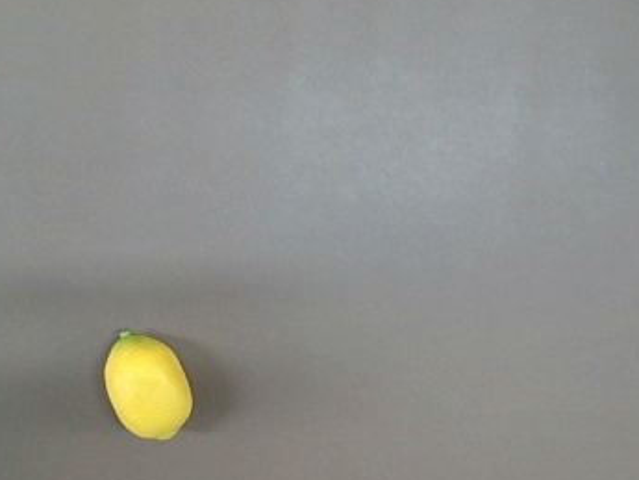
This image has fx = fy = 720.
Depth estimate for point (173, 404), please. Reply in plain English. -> 21.7 in from the camera.
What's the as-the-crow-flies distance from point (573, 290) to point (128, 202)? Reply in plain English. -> Roughly 15.3 in in a straight line.
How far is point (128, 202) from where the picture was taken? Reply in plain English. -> Looks like 23.7 in.
